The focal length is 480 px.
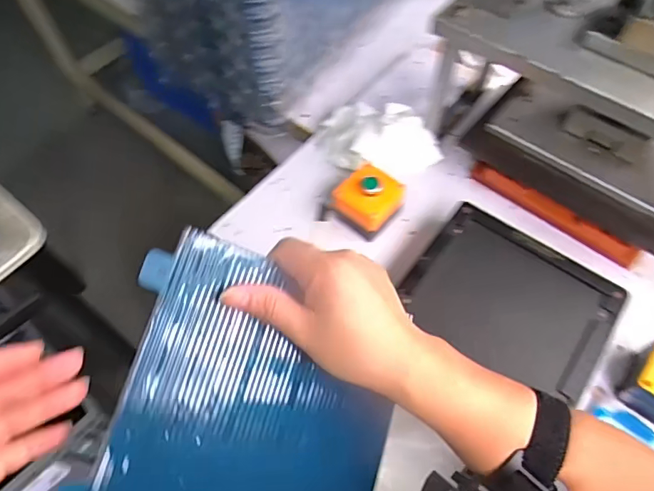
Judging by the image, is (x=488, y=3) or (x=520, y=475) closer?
(x=520, y=475)

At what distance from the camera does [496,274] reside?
0.600 metres

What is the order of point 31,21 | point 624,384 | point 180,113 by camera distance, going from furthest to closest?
point 180,113 > point 31,21 > point 624,384

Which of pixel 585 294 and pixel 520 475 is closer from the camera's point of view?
pixel 520 475

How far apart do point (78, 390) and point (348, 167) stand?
1.714ft

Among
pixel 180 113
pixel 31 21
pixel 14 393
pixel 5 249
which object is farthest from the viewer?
pixel 180 113

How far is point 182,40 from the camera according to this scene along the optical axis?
0.784 m

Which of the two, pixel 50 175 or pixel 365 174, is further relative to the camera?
pixel 50 175

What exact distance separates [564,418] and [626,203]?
1.415 feet

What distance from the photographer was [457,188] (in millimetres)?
753

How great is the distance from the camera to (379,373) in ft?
0.926

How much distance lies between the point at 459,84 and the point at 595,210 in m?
0.333

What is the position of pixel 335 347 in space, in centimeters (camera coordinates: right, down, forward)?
(0.5, 6.1, 28.7)

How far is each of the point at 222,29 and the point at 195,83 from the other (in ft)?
0.473

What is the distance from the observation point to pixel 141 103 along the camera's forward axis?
64.93 inches

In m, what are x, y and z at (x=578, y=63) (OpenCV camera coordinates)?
(0.305, -0.221, 0.580)

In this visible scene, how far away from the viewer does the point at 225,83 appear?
796 mm

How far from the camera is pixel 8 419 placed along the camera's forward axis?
0.259 meters

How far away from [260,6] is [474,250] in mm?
448

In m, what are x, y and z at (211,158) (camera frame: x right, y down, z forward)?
(-0.402, -0.302, 1.668)

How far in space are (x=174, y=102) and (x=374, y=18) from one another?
2.903 feet

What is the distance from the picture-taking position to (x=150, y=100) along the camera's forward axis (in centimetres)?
163.5

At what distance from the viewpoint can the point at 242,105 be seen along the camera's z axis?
2.683 feet
